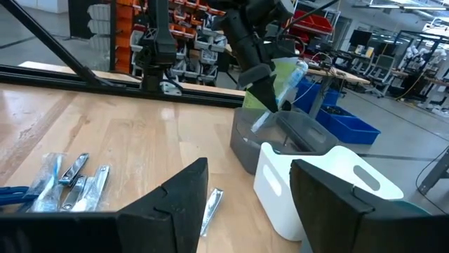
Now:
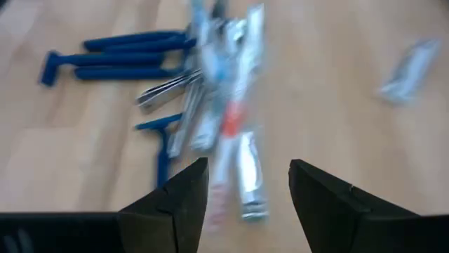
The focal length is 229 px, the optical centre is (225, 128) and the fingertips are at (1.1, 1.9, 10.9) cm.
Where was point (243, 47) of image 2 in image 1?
[82, 198]
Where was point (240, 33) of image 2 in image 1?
[84, 187]
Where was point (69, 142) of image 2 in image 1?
out of view
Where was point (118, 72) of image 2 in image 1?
out of view
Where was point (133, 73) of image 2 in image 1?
out of view
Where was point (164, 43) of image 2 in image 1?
[2, 199]
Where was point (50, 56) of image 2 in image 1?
out of view
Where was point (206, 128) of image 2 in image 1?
out of view
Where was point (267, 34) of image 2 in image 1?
[109, 188]
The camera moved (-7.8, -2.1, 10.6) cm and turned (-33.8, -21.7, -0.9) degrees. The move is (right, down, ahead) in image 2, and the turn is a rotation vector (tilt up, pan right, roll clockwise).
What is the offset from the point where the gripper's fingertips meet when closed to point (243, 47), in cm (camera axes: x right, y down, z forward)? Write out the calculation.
In image 1: (82, 198)
Lens distortion: small
Without the rotation = (82, 198) rotated by (33.8, 21.7, 0.9) degrees = (185, 56)
Shift in x = 185 - 243 = -58 px
Pixels from centre = 185 - 225 = -40 px
Depth = (focal length × move right - pixels from centre × move ahead) / shift = (229 × (-7.8) - (-40) × 10.6) / (-58) = (-1786.2 - (-424)) / (-58) = -1362.2 / (-58) = 23.5 cm
Right of the camera = (x - centre x) × depth / focal length = (243 - 225) × 23.5 / 229 = 1.8 cm
Down from the camera = (y - centre y) × depth / focal length = (47 - 128) × 23.5 / 229 = -8.3 cm
From the fingertips = (right, down, depth) - fingertips = (1.8, -8.3, 23.5) - (1.1, 1.9, 10.9) = (0.7, -10.2, 12.6) cm
Between the fingers? no
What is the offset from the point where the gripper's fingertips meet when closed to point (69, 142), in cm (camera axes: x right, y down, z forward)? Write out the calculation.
In image 1: out of view, so can't triangulate
Depth by eye ≈ 18.9 cm
Right of the camera = (x - centre x) × depth / focal length = (69 - 225) × 18.9 / 229 = -12.9 cm
Down from the camera = (y - centre y) × depth / focal length = (142 - 128) × 18.9 / 229 = 1.2 cm
From the fingertips = (right, down, depth) - fingertips = (-12.9, 1.2, 18.9) - (1.1, 1.9, 10.9) = (-14.0, -0.7, 8.0) cm
Between the fingers? no
